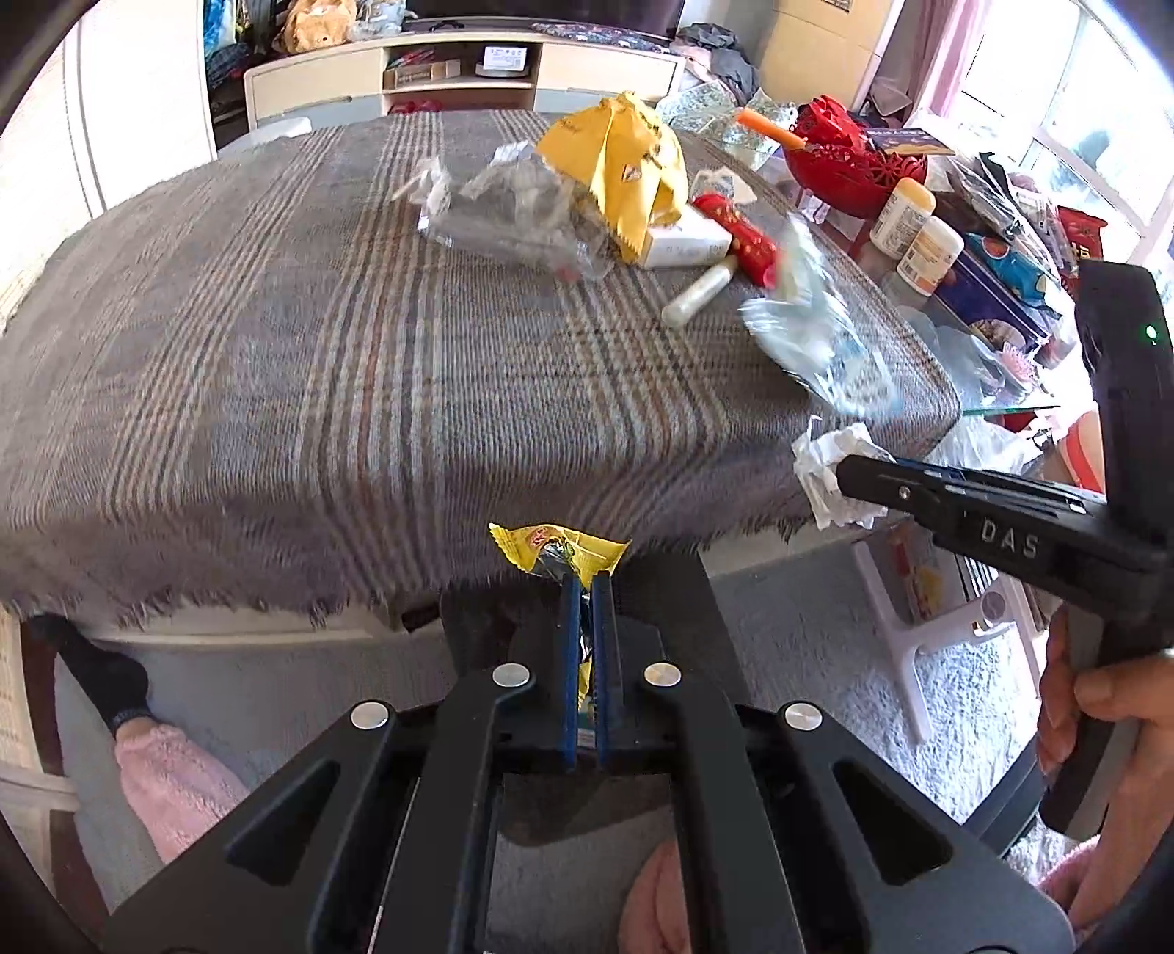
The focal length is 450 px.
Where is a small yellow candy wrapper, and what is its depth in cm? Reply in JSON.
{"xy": [548, 548], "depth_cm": 12.7}
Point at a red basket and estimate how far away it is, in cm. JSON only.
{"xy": [841, 170], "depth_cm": 37.9}
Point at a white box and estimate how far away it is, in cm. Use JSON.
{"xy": [695, 240], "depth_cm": 24.6}
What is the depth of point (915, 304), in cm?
37.4
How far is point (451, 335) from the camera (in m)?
0.195
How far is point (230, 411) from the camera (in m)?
0.153
